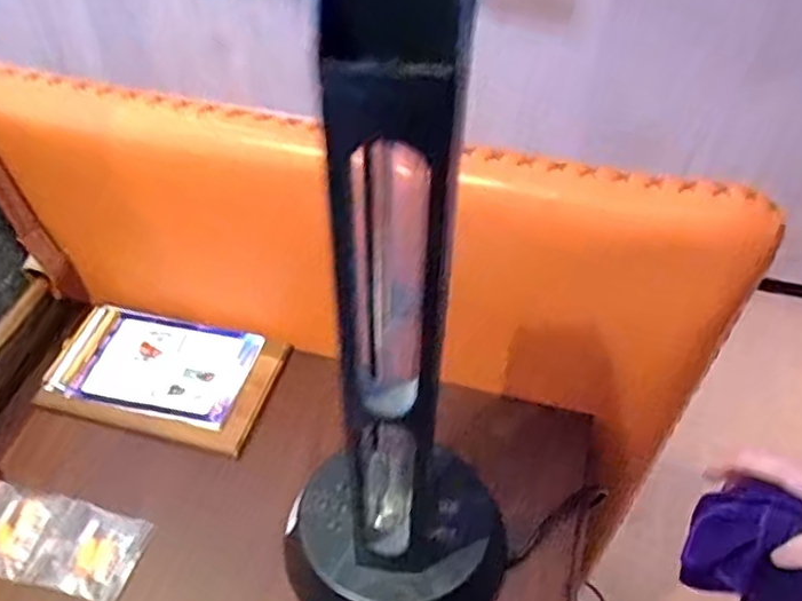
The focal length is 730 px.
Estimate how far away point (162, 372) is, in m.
0.599
